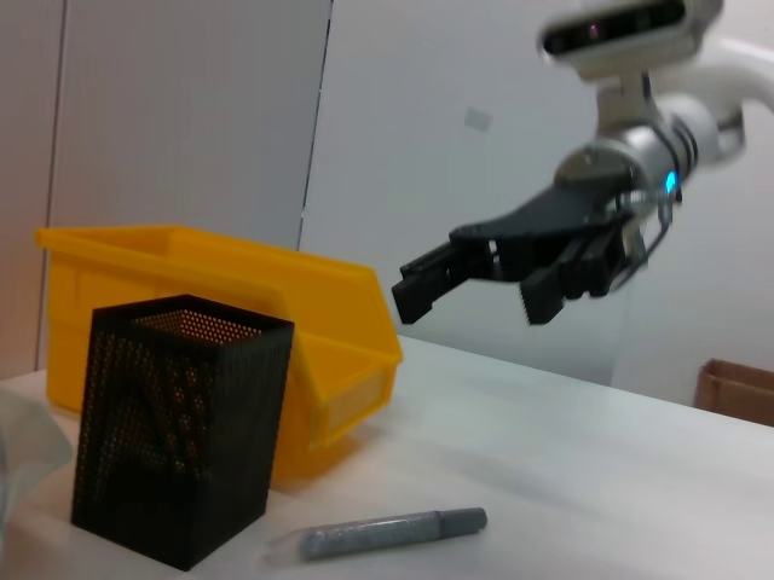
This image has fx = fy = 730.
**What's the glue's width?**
16 mm

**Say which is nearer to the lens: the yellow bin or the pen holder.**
The pen holder

